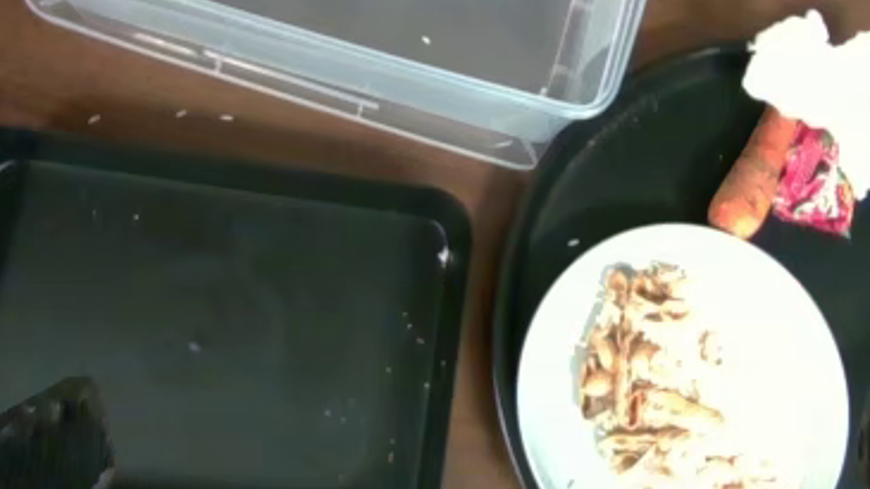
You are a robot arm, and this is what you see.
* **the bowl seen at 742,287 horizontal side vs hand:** right
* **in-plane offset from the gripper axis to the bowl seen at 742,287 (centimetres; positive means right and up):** 14.5, -20.1
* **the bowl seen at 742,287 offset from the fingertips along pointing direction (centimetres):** 29.6
